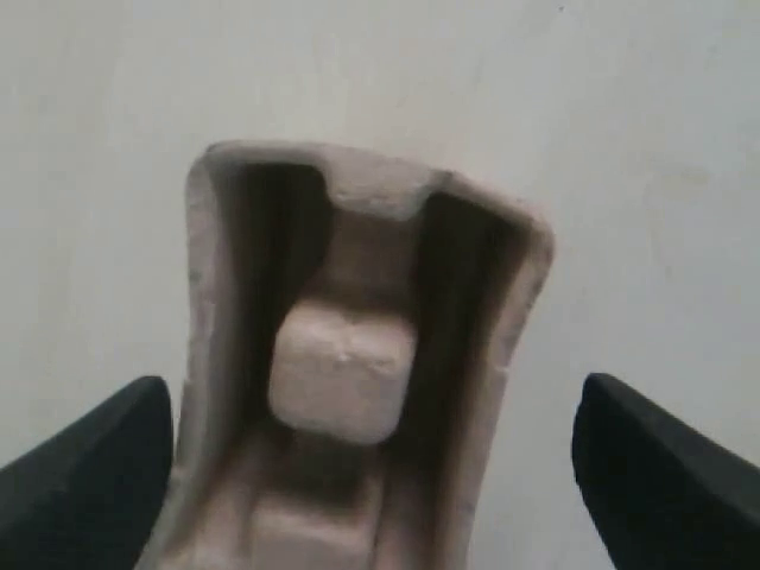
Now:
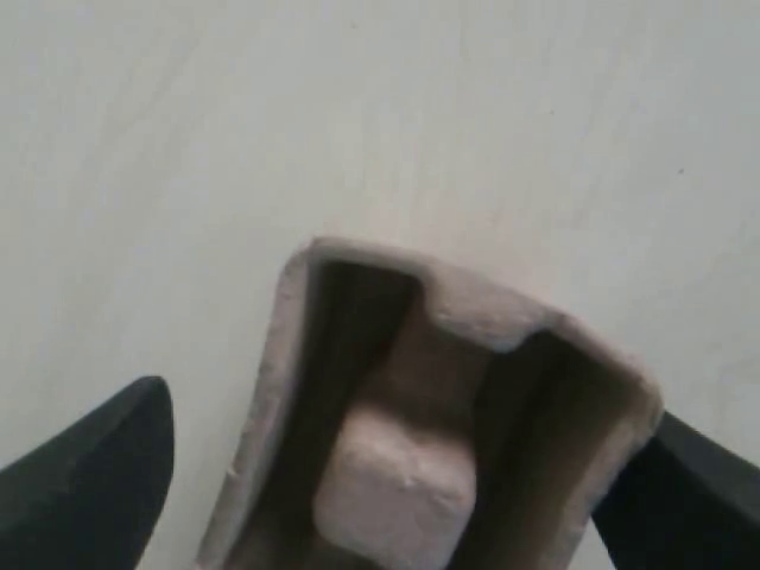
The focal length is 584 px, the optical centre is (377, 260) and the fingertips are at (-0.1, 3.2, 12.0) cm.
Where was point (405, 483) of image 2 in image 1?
[340, 359]
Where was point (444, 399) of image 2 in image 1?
[380, 280]
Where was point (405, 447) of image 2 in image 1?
[339, 327]
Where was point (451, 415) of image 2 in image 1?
[388, 293]
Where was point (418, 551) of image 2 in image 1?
[365, 417]
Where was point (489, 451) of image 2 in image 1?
[447, 325]
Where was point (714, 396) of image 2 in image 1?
[647, 219]
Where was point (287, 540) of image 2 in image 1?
[280, 447]
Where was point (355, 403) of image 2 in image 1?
[295, 300]
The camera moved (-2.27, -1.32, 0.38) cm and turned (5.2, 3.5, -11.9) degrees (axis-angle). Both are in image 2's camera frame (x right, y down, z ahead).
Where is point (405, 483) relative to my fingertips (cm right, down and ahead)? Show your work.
In image 1: (340, 359)
Lens distortion: small
Corrected for the turn = (340, 359) rotated by (-5.2, -3.5, 11.9) degrees = (277, 401)
Parallax in x = 277 - 405 = -128 px
Pixels from centre = 277 - 377 = -100 px
Depth = (focal length · move right - pixels from centre · move ahead) / parallax = (584 · (-2.27) - (-100) · 0.38) / (-128) = (-1325.68 - (-38)) / (-128) = -1287.68 / (-128) = 10.1 cm
Right of the camera = (x - centre x) · depth / focal length = (405 - 377) · 10.1 / 584 = 0.5 cm
Down from the camera = (y - centre y) · depth / focal length = (483 - 260) · 10.1 / 584 = 3.9 cm
From the fingertips = (right, down, depth) - fingertips = (0.5, 3.9, 10.1) - (-0.1, 3.2, 12.0) = (0.6, 0.7, -1.9) cm
Would the fingertips close on that exact spot? yes
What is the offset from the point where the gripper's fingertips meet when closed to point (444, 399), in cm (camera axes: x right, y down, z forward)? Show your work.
In image 1: (380, 280)
Lens distortion: small
Corrected for the turn = (380, 280) rotated by (-5.2, -3.5, 11.9) degrees = (335, 330)
Parallax in x = 335 - 444 = -109 px
Pixels from centre = 335 - 377 = -42 px
Depth = (focal length · move right - pixels from centre · move ahead) / parallax = (584 · (-2.27) - (-42) · 0.38) / (-109) = (-1325.68 - (-15.96)) / (-109) = -1309.72 / (-109) = 12.0 cm
Right of the camera = (x - centre x) · depth / focal length = (444 - 377) · 12.0 / 584 = 1.4 cm
Down from the camera = (y - centre y) · depth / focal length = (399 - 260) · 12.0 / 584 = 2.9 cm
From the fingertips = (right, down, depth) - fingertips = (1.4, 2.9, 12.0) - (-0.1, 3.2, 12.0) = (1.5, -0.3, 0.0) cm
Would the fingertips close on that exact spot? yes
